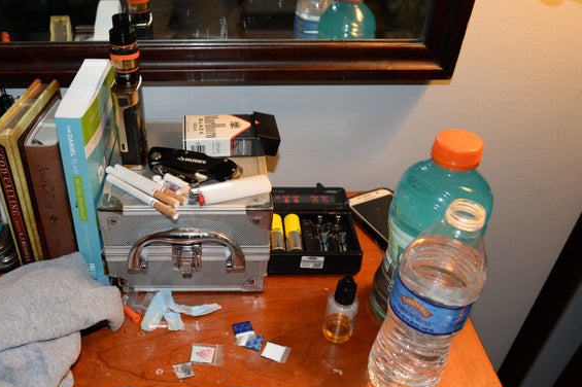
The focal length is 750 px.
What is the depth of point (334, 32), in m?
0.81
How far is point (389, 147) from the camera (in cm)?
90.5
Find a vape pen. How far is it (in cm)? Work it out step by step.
Location: (127, 94)
Opposite edges: (121, 13), (135, 168)
Span in the image = √((135 - 121)² + (168 - 13)²) = 156 px
Physical span ≈ 15.0 cm
Depth = focal length · physical span / span in the image = 750 · 15.0 / 156 = 72.1 cm
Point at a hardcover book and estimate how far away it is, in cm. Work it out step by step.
Location: (88, 153)
Opposite edges: (88, 59), (92, 275)
Span in the image = √((92 - 88)² + (275 - 59)²) = 216 px
Physical span ≈ 20.4 cm
Depth = focal length · physical span / span in the image = 750 · 20.4 / 216 = 70.8 cm
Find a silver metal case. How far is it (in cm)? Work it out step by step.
Location: (189, 241)
Opposite edges: (104, 245), (269, 239)
Span in the image = √((269 - 104)² + (245 - 239)²) = 165 px
Physical span ≈ 16.0 cm
Depth = focal length · physical span / span in the image = 750 · 16.0 / 165 = 72.7 cm
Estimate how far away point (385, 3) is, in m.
0.81
